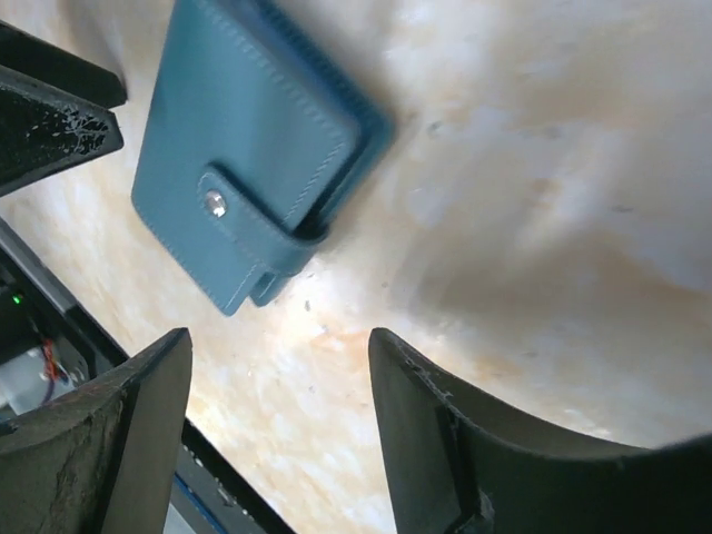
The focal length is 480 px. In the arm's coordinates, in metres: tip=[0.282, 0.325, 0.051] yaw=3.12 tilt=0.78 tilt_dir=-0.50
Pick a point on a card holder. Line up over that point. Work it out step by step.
Card holder: at (267, 134)
Where the gripper would land: (345, 290)
Error right in the picture ~ -0.016 m
Error up in the picture ~ 0.057 m
Picture right, in the arm's axes = (cos(yaw), sin(yaw)) = (cos(3.12), sin(3.12)) = (-1.000, 0.022)
Picture up, in the arm's axes = (-sin(yaw), cos(yaw)) = (-0.022, -1.000)
Move = error right * picture right + error up * picture up = -0.016 * (-1.000, 0.022) + 0.057 * (-0.022, -1.000) = (0.015, -0.057) m
Target = tip + move = (0.282, 0.325) + (0.015, -0.057) = (0.297, 0.268) m
Distance to move = sqrt(0.015**2 + (-0.057)**2) = 0.059 m
Already lined up (within 0.02 m)? 0.059 >= 0.02, so no
